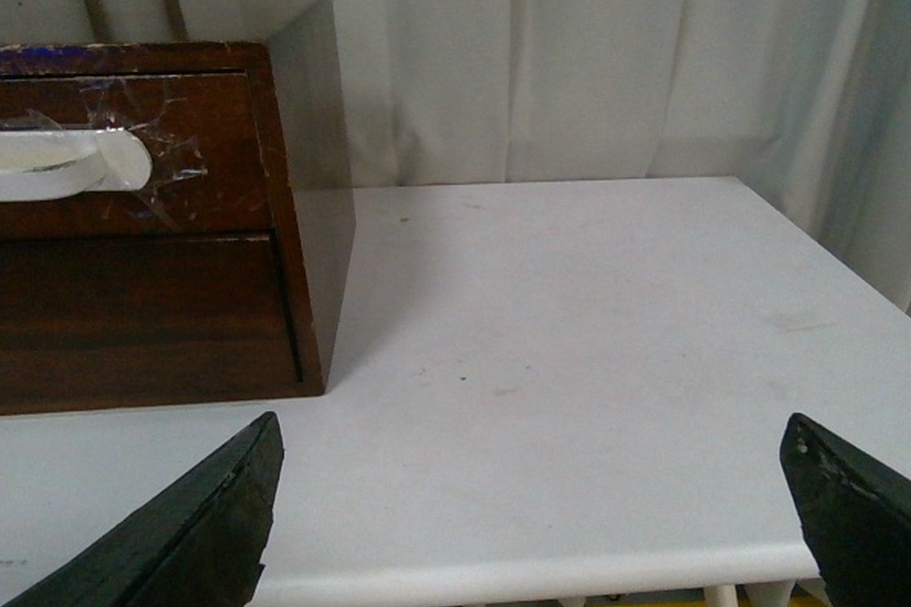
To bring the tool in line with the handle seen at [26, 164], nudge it left.
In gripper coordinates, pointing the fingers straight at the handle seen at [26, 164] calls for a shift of 22cm left and 2cm down.
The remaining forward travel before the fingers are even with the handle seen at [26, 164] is 20cm.
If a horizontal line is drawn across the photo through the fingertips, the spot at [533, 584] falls below it.
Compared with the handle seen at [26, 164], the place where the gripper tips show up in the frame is lower.
